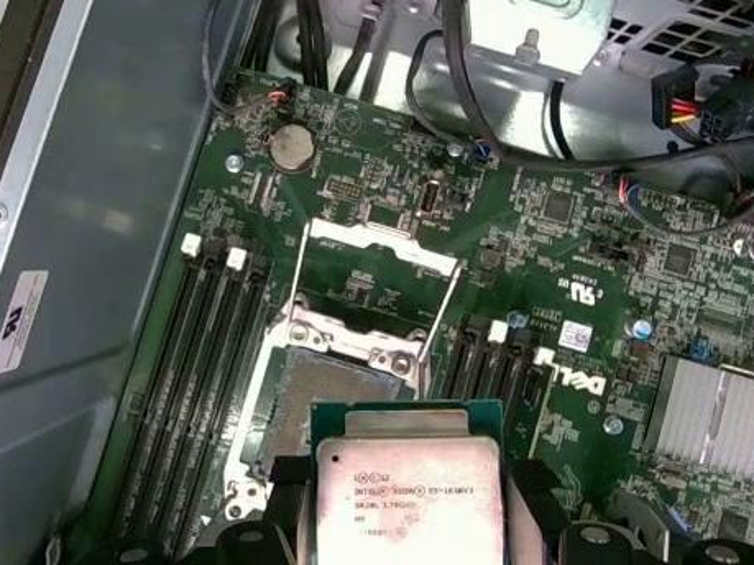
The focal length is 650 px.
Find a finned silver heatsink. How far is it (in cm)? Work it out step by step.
Position in the image: (710, 422)
Edge pixels: (698, 465), (724, 370)
Size in pixels = √((724 - 698)² + (465 - 370)²) = 98 px
True size ≈ 4.2 cm
Distance = focal length · true size / size in pixels = 650 · 4.2 / 98 = 27.9 cm
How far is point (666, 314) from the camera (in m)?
0.29
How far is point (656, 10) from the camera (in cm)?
26.5
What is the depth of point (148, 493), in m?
0.28
